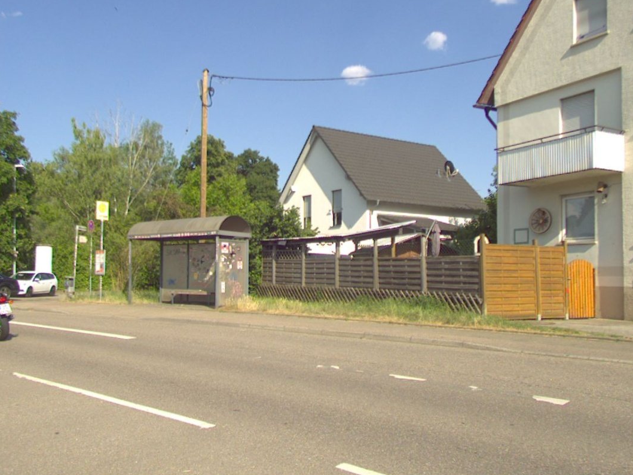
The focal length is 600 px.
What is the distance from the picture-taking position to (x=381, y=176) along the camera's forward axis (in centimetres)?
3670

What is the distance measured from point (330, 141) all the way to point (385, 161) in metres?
3.83

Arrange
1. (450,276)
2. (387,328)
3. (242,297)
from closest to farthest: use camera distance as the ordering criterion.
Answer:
(387,328) < (450,276) < (242,297)

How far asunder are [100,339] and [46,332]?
1.95 meters

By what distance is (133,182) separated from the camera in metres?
61.1

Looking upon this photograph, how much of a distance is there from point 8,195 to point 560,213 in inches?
1334

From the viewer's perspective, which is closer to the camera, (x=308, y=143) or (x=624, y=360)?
(x=624, y=360)

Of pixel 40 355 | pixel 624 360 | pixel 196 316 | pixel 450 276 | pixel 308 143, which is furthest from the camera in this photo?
pixel 308 143

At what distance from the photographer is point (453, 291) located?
49.7ft

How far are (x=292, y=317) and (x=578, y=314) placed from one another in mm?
7498

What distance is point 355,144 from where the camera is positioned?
38746mm

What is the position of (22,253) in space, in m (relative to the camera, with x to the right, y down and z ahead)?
(-19.95, 1.06, 39.19)

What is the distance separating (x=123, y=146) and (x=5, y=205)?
3314 centimetres

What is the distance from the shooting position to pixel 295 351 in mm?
10266

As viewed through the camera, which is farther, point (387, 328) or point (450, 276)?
point (450, 276)

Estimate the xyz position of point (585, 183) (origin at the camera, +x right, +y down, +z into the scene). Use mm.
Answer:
(7292, -1416, 16836)

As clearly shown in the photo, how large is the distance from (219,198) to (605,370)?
25.9m

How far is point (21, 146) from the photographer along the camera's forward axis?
38.0 meters

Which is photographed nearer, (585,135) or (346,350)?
(346,350)

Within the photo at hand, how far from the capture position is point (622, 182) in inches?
627

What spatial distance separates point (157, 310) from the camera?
17939mm

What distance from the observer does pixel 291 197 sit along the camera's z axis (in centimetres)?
4018

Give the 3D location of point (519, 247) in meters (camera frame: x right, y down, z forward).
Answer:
(6.17, 0.32, 18.70)
